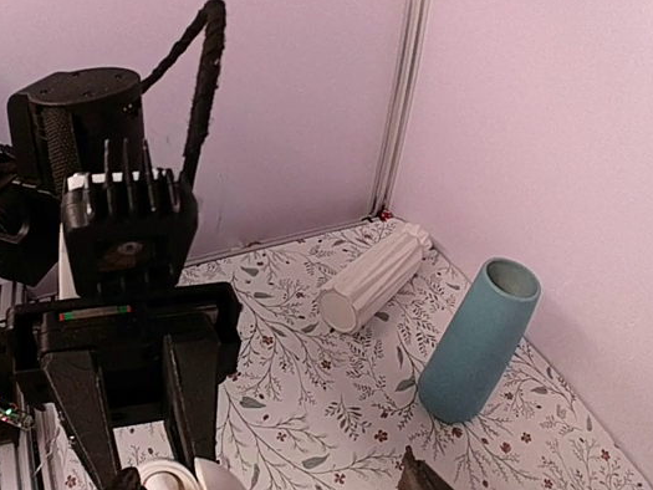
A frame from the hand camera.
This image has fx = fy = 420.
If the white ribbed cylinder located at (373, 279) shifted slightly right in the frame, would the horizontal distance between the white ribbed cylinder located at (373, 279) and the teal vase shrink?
Yes.
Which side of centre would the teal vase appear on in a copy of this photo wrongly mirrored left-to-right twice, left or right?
Right.
